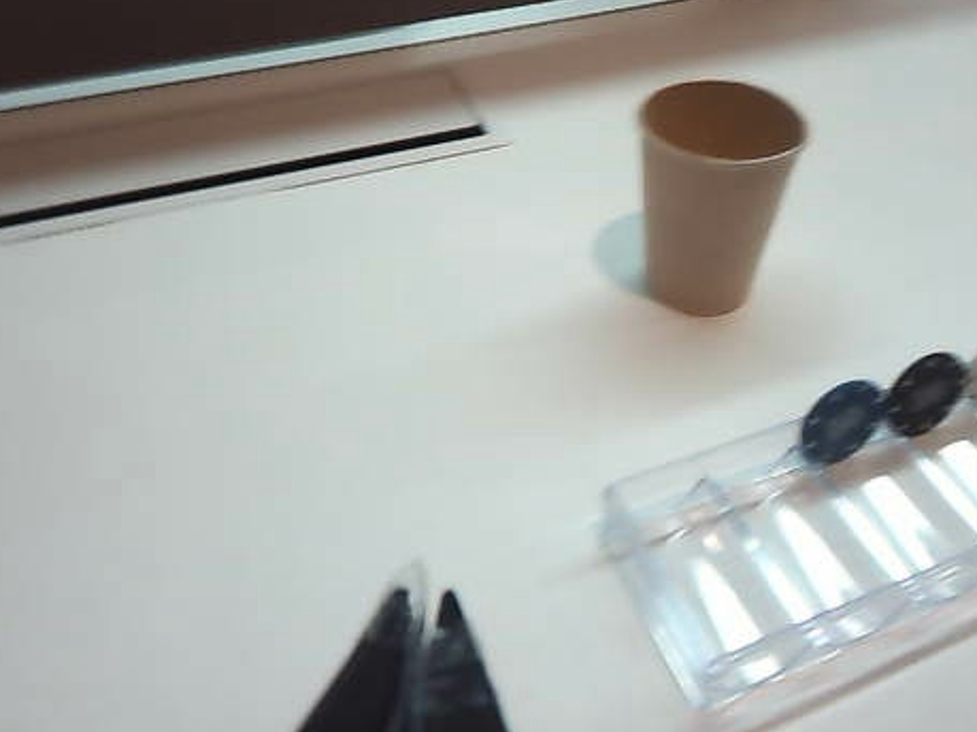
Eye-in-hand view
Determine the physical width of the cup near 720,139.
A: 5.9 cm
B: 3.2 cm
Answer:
A
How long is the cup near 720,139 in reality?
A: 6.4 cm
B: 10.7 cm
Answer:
B
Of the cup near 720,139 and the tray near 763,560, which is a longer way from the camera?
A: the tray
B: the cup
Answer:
B
